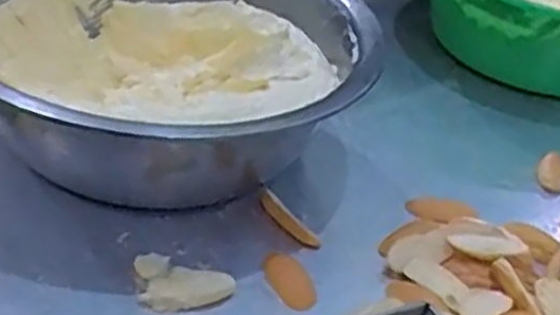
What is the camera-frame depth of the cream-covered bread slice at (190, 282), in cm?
71.7
